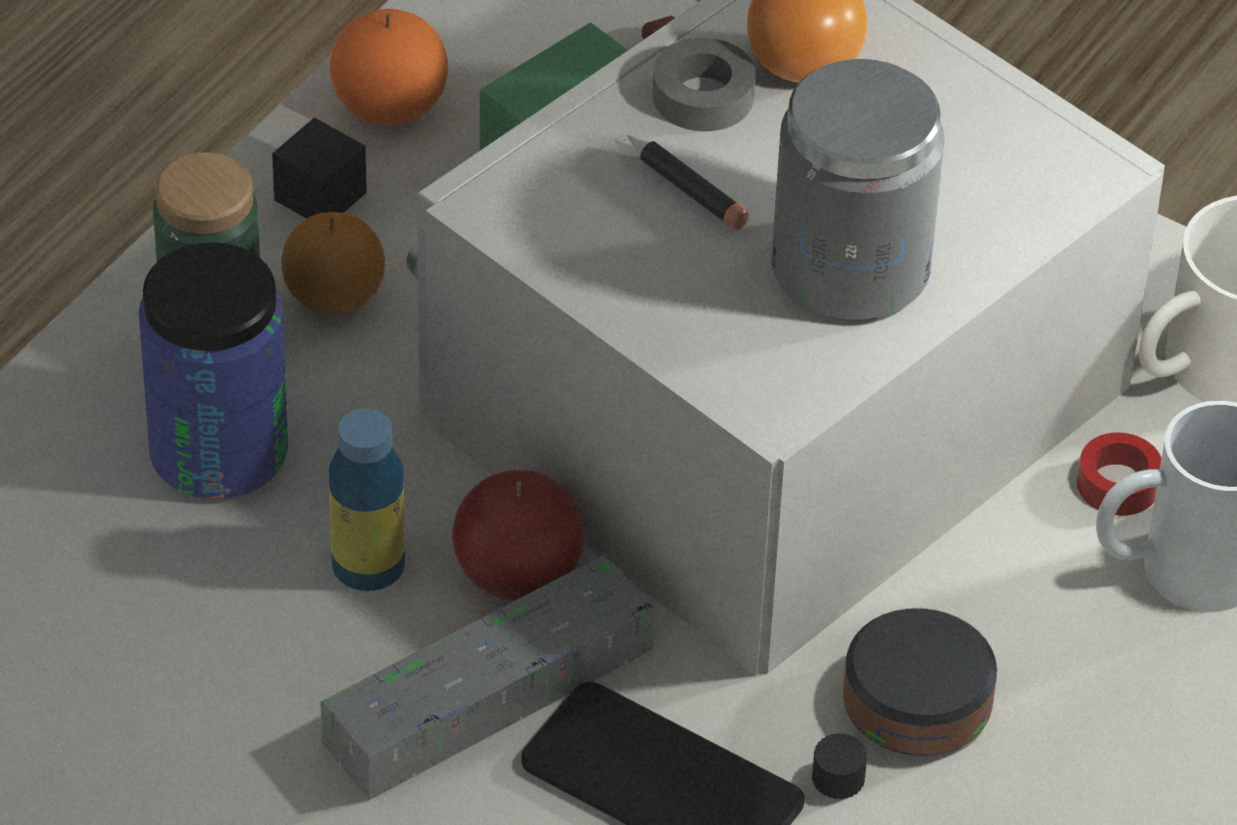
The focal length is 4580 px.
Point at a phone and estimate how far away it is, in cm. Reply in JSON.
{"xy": [651, 767], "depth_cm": 254.7}
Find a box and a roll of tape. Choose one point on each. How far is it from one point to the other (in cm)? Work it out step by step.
Box: at (486, 675), depth ≈ 255.0 cm
Roll of tape: at (703, 103), depth ≈ 263.3 cm
Offset across the image ≈ 34.6 cm
Depth offset = 263.3 - 255.0 = 8.3 cm
Distance = √(offset across the image² + depth offset²) = √(34.6² + 8.3²) = 35.6 cm
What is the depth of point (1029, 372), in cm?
264.4
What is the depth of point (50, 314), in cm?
382.6
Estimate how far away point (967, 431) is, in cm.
262.6
